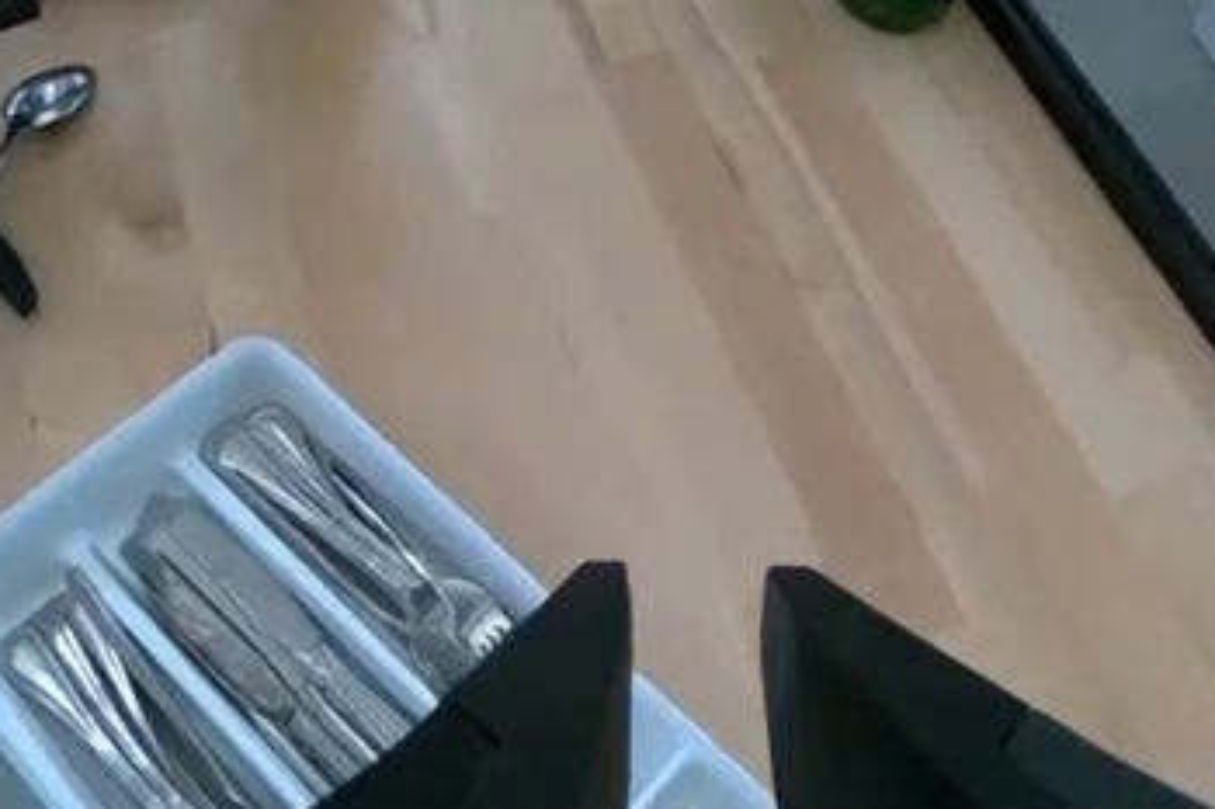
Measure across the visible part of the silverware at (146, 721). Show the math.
Physical size ≈ 4.1 cm
Edges: (96, 766), (177, 695)
Size in the image = sqrt((177 - 96)^2 + (766 - 695)^2) = 108 px
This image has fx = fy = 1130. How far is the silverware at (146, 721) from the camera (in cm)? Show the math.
Distance = focal length * physical size / size in the image = 1130 * 4.1 / 108 = 42.9 cm
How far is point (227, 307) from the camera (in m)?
0.58
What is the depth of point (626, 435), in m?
0.55
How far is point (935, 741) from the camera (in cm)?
7.0
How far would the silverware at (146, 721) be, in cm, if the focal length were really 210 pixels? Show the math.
Distance = focal length * physical size / size in the image = 210 * 4.1 / 108 = 8.0 cm
